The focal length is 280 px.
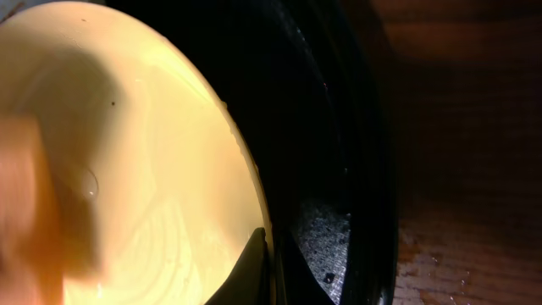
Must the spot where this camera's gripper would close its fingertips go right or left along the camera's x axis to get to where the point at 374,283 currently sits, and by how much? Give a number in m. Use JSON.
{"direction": "right", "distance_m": 0.044}

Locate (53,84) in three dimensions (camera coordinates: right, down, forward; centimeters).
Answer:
(-11.5, -3.6, 14.6)

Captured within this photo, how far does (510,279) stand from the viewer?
0.101m

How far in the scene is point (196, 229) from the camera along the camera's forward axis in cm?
12.3

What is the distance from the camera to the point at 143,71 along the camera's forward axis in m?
0.123

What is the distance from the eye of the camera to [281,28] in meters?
0.119

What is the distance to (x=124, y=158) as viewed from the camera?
0.137 m

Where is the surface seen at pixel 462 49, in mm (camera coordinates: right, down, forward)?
(72, -38, 101)

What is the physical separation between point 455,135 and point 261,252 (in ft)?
0.282

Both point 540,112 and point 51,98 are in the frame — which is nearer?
point 540,112

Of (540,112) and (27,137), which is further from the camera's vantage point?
(27,137)

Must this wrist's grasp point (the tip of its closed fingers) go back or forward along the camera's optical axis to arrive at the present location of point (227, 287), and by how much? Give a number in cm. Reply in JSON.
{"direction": "back", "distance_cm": 3.7}

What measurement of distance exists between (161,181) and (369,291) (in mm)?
105

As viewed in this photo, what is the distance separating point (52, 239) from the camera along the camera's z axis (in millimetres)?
151

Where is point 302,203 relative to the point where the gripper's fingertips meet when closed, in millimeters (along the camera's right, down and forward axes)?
(15, -12, 28)

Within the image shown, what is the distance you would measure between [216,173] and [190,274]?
5.0 cm

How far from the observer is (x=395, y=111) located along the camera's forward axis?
0.362 feet

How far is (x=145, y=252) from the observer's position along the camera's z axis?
0.134 metres

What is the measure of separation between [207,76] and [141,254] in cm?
9.3

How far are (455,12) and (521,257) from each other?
93 mm

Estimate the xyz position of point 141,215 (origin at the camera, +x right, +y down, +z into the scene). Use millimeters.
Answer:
(-63, 32, 135)

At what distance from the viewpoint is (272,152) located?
0.126m

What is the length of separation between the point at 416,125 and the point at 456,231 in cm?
4.4

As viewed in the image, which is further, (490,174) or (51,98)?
(51,98)

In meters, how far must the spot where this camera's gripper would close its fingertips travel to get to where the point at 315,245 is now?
0.035
